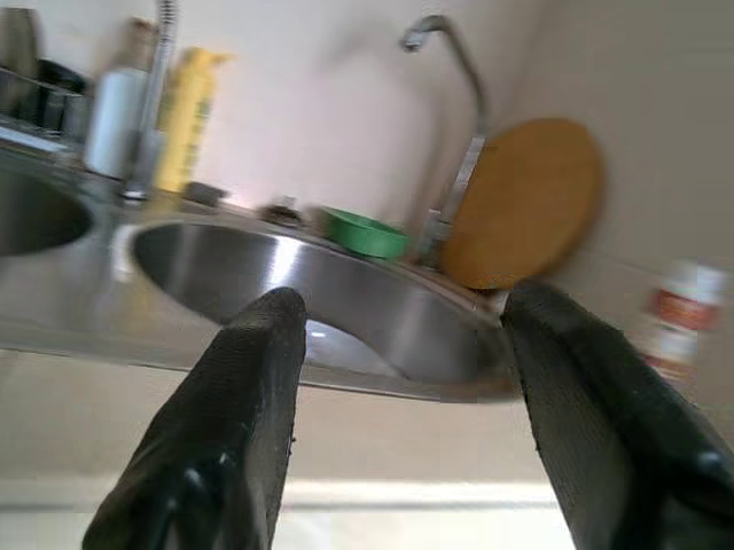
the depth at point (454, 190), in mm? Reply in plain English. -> Point (454, 190) lies at roughly 747 mm from the camera.
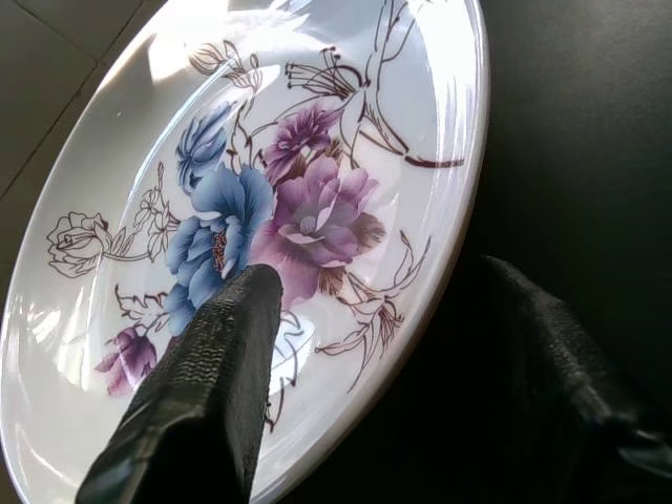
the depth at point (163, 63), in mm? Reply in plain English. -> Point (163, 63) lies at roughly 200 mm from the camera.
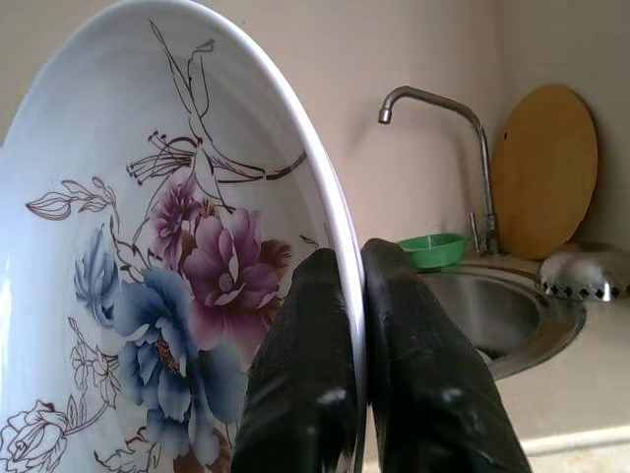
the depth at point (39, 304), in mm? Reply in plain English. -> Point (39, 304) lies at roughly 175 mm from the camera.
